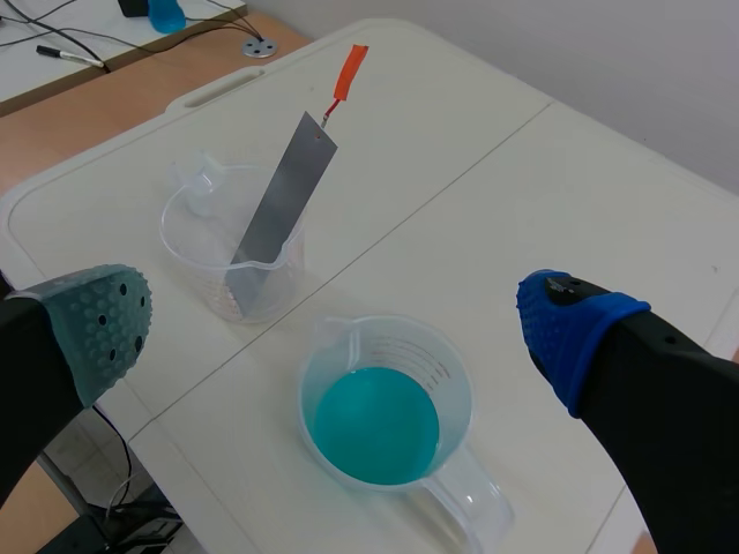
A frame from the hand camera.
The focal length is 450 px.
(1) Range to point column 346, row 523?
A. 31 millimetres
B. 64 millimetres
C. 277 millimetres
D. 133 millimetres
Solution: C.
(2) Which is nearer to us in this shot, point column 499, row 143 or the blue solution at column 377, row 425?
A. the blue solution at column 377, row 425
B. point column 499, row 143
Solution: A.
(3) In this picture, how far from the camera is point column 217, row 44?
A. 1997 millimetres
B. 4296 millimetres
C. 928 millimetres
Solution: C.
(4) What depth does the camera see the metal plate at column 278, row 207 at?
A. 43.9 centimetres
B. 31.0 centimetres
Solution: B.
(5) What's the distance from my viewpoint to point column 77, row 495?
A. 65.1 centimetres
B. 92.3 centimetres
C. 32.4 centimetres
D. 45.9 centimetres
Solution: D.
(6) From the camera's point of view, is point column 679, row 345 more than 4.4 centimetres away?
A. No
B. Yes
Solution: B.
